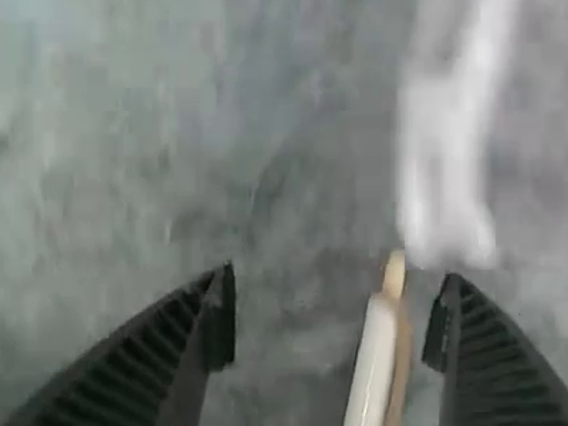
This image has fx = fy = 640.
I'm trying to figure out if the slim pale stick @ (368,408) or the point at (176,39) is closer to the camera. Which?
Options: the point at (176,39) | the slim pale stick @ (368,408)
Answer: the slim pale stick @ (368,408)
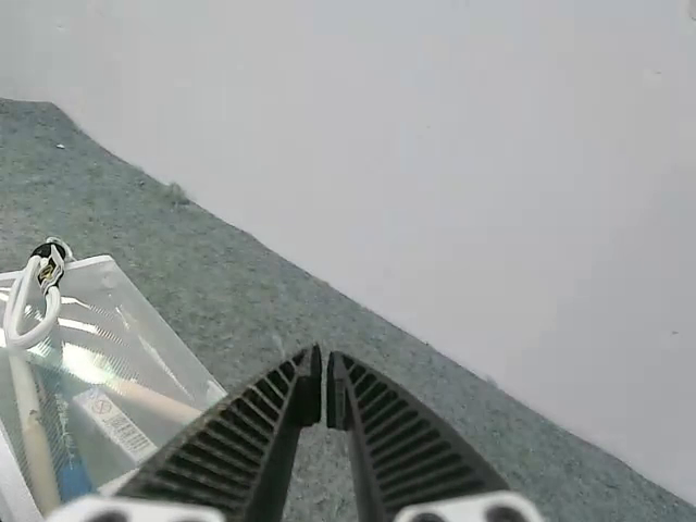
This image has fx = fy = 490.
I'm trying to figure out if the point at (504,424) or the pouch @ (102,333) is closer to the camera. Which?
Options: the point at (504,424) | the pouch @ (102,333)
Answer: the pouch @ (102,333)
